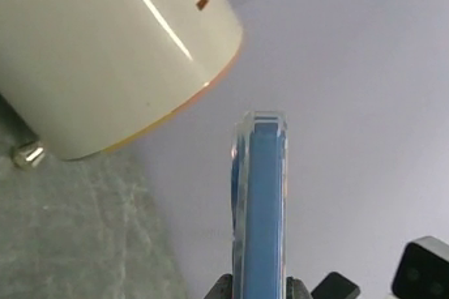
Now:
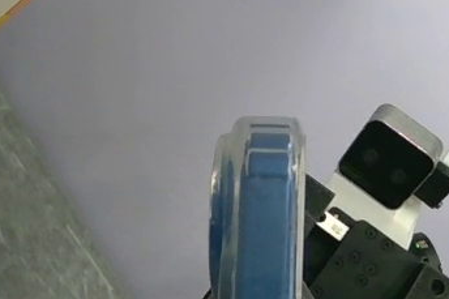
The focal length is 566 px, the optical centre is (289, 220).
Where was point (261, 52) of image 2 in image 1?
[377, 167]
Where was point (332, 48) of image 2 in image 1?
[444, 170]
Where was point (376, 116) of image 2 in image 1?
moved
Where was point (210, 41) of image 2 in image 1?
[332, 152]
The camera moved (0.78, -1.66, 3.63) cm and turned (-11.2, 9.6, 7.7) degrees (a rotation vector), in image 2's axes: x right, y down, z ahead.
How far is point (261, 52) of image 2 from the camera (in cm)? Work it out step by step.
Match in image 1: (377, 167)
Lens distortion: small
Corrected for the turn = (377, 167) rotated by (11.2, -9.6, -7.7) degrees = (267, 48)
Shift in x = 267 - 261 = 6 px, too small to triangulate
Estimated depth ~ 76.4 cm
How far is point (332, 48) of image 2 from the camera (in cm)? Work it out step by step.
Match in image 1: (444, 170)
Lens distortion: small
Corrected for the turn = (444, 170) rotated by (11.2, -9.6, -7.7) degrees = (334, 44)
Shift in y = 44 - 48 = -4 px, too small to triangulate
Estimated depth ~ 76.1 cm
